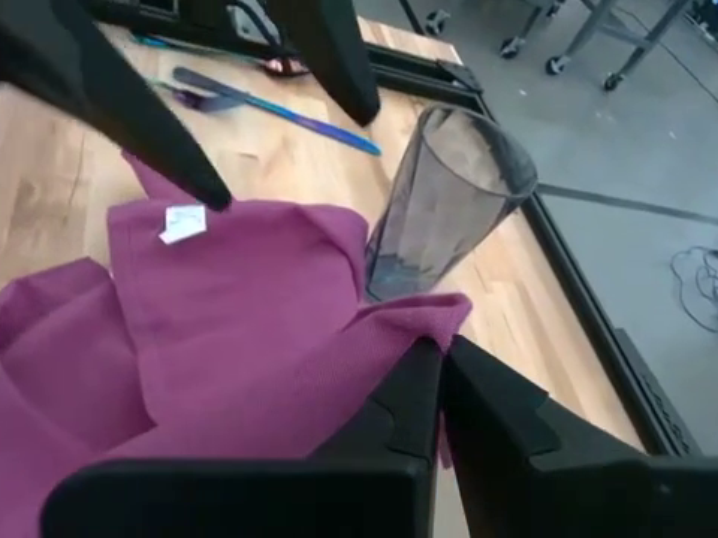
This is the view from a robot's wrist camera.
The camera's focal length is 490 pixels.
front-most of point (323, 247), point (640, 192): Point (323, 247)
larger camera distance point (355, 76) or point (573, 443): Point (355, 76)
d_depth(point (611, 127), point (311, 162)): 252.2 cm
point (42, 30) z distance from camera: 10.3 cm
